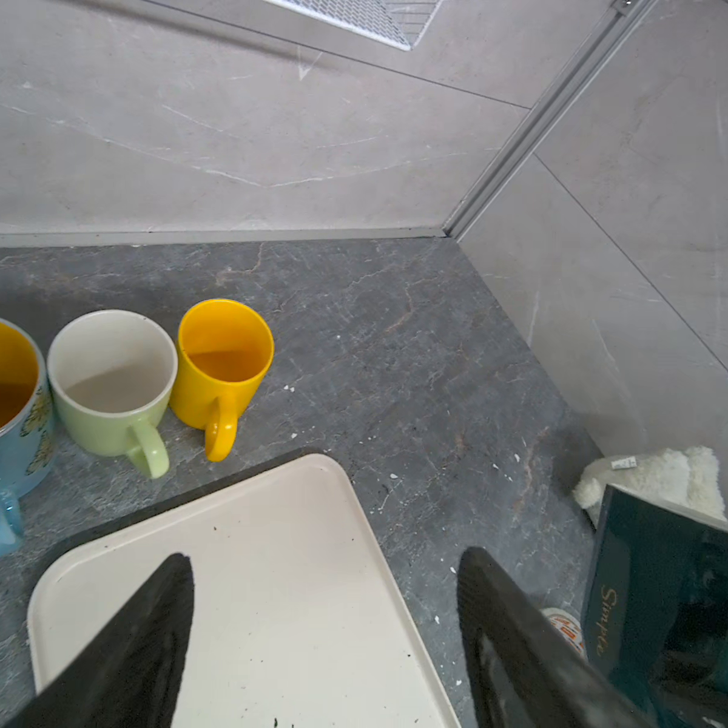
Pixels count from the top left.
If I drew a straight line from the yellow mug located at 224,335 to the beige plastic tray located at 305,640, how long would it be?
=> 25.6cm.
What would you say the width of the yellow mug located at 224,335 is?
=> 6.4cm.
Quick question, how long is the yellow mug located at 224,335?
=> 11.3cm.
For this image, determine the depth of the pale green mug located at 111,355.
=> 33.0cm.
